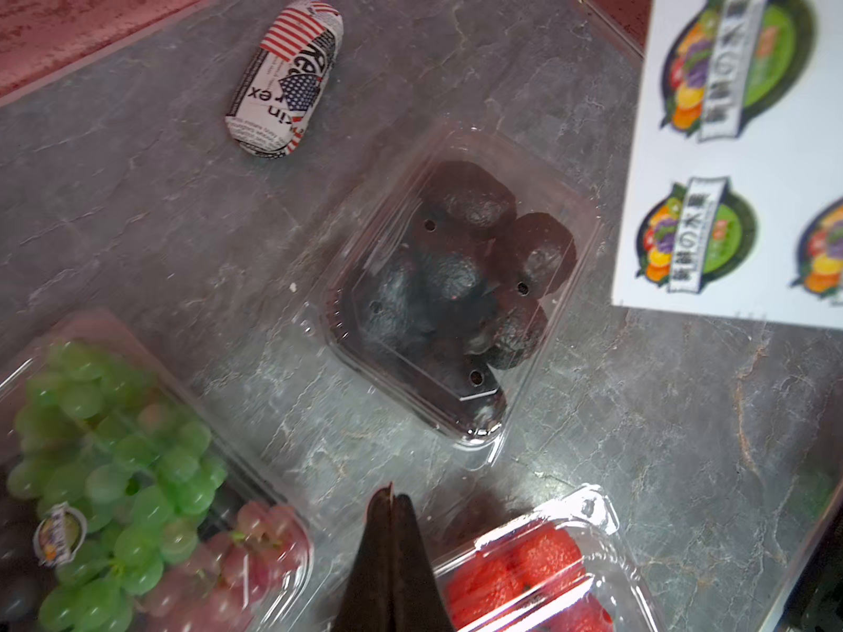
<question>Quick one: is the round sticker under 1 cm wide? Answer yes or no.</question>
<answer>no</answer>
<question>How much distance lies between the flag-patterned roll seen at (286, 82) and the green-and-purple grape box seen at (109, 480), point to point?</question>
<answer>29.5 cm</answer>
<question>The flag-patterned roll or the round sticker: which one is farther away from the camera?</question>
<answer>the flag-patterned roll</answer>
